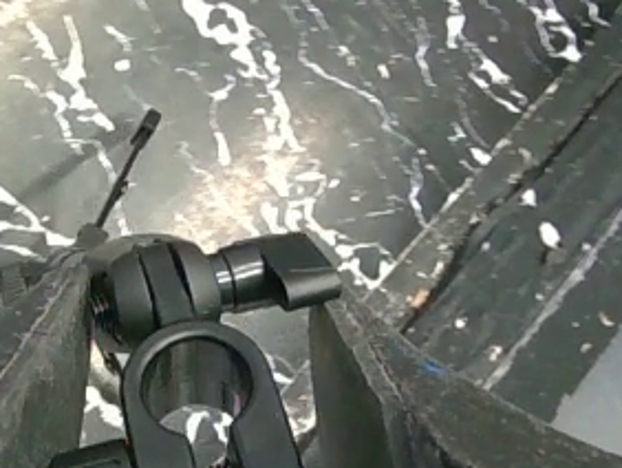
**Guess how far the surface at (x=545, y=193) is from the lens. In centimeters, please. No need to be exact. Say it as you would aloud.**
fifty-nine centimetres

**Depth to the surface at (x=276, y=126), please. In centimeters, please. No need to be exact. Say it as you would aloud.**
fifty centimetres

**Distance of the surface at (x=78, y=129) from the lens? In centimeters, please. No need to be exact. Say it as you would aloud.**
forty-four centimetres

